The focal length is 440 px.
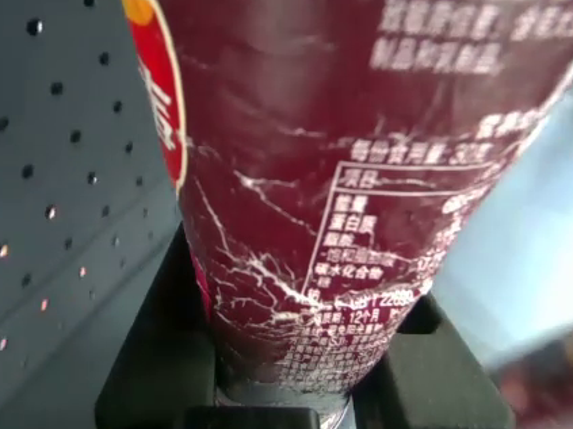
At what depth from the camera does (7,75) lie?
13.9 centimetres

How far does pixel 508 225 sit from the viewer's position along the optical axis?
0.344 m

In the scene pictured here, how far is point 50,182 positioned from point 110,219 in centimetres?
5.0

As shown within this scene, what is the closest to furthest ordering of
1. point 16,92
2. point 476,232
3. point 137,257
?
1. point 16,92
2. point 137,257
3. point 476,232

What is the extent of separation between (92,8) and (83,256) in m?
0.119

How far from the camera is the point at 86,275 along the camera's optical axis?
227mm

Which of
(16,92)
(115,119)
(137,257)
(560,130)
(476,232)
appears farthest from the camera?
(560,130)

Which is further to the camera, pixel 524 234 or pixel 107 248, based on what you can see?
pixel 524 234

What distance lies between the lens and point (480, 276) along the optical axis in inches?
12.21

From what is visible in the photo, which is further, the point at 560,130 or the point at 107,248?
the point at 560,130

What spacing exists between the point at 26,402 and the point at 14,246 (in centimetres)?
9.6

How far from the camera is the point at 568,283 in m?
0.316

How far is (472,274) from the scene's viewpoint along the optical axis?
12.24 inches

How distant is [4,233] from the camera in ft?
0.547

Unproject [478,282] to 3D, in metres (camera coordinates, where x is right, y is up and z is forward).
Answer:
(0.127, -0.045, 0.308)

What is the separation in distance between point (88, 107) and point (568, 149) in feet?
1.317

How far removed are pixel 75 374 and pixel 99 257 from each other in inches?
2.56

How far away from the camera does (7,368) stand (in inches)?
8.01

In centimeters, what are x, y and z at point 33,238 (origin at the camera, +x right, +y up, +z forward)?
(-11.0, -1.1, 18.2)

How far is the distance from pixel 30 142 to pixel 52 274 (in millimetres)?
73

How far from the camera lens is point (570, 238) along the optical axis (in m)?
0.342

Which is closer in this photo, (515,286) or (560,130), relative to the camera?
(515,286)

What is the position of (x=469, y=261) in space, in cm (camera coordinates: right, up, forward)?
(12.4, -3.3, 31.7)
